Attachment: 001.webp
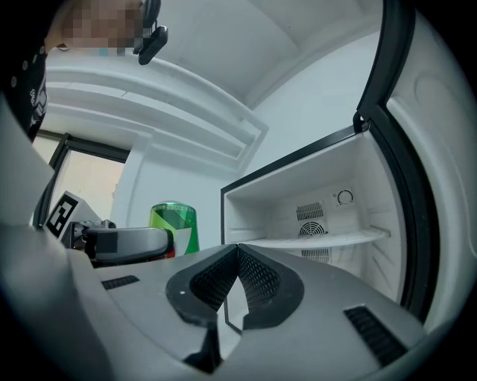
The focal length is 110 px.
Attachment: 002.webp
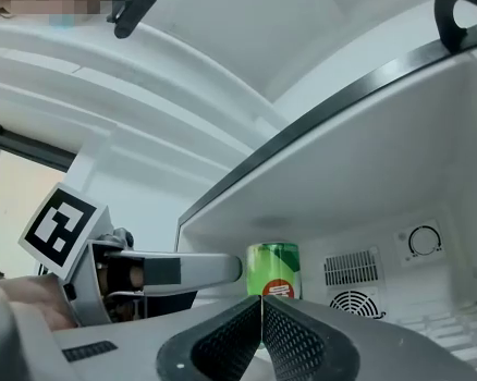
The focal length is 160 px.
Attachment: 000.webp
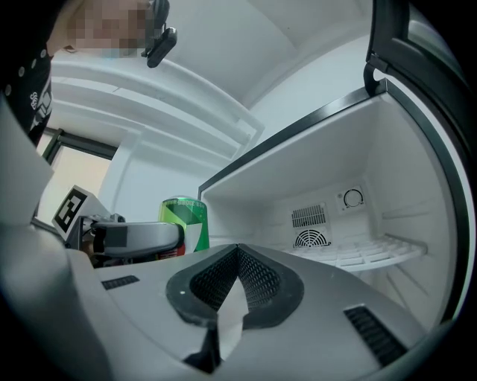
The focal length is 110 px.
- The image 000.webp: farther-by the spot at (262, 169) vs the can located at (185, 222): 68 mm.
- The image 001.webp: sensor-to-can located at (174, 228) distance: 108 mm.
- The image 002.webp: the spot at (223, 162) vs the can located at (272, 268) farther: The spot at (223, 162).
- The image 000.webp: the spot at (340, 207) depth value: 212 mm.
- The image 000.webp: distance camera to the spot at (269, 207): 365 mm.
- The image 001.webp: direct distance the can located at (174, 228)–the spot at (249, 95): 2198 mm.
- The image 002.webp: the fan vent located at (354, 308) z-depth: 168 mm.
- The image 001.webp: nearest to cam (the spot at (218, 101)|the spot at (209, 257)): The spot at (209, 257).
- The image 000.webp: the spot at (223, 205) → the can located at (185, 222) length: 201 mm.
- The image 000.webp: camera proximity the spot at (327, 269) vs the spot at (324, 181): The spot at (327, 269).
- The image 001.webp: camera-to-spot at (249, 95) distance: 1565 mm.
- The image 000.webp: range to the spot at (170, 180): 795 mm.
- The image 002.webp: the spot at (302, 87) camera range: 1105 mm.
